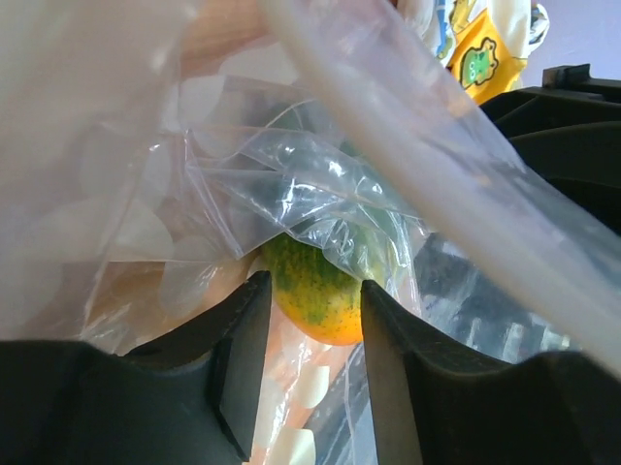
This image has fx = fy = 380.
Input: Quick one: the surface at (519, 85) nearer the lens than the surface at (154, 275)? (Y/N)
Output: N
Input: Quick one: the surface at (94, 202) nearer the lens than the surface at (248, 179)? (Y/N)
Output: Y
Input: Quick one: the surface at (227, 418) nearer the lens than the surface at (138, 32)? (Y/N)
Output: Y
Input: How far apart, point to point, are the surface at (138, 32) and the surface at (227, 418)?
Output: 0.102 m
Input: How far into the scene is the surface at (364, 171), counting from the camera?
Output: 0.169 m
